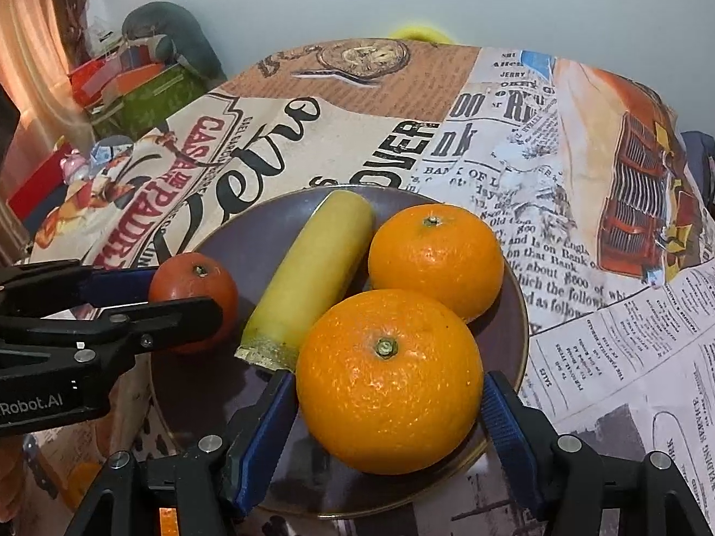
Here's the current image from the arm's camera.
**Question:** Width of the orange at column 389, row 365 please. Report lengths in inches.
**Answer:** ~2.4 inches

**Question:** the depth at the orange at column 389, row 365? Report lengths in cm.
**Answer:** ~9.6 centimetres

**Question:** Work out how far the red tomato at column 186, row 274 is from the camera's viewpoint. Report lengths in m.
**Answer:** ~0.131 metres

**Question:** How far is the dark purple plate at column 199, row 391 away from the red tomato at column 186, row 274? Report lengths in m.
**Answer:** ~0.058 metres

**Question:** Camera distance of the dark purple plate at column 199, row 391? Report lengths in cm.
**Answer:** ~14.2 centimetres

